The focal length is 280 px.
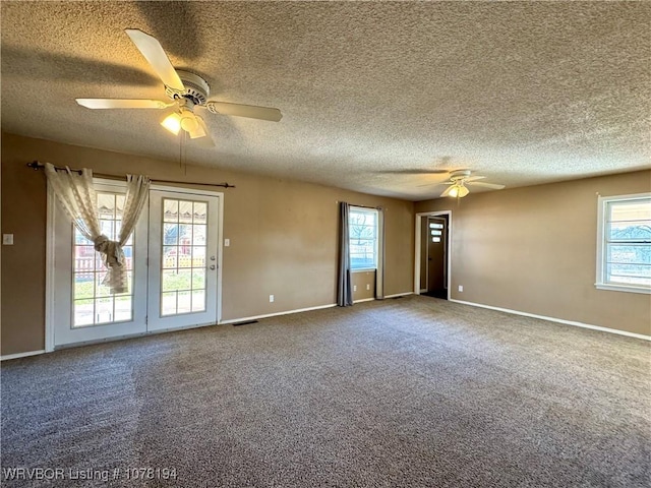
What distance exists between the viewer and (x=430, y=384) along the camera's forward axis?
8.75 ft

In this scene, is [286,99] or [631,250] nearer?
[286,99]

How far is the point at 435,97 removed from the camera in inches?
85.4

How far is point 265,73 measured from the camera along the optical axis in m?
1.92

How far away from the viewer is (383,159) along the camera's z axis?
3.77 meters

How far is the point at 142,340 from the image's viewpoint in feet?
12.1

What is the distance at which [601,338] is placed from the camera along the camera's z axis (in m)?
4.06

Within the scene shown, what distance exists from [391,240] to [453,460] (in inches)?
214

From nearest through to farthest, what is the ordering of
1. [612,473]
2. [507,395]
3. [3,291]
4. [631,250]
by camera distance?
[612,473] < [507,395] < [3,291] < [631,250]

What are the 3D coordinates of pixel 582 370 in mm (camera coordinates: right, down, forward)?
(2730, 1346, 3014)

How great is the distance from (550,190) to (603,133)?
2.50m

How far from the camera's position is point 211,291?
4.38 metres

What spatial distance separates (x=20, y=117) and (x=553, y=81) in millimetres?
4484

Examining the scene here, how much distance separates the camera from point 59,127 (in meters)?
2.90

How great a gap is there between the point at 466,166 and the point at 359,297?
3.51 meters

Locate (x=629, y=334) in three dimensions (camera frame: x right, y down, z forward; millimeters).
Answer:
(4451, 1334, 4156)

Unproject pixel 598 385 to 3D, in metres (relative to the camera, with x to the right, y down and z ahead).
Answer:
(2.60, 1.35, 2.70)

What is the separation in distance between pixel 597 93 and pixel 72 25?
3.37 m

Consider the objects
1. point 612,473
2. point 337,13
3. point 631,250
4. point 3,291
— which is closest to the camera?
point 337,13

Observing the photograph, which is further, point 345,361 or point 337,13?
point 345,361

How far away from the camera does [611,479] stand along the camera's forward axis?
1.64 meters

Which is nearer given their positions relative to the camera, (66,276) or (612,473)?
(612,473)

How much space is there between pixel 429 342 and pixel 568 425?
5.70 feet
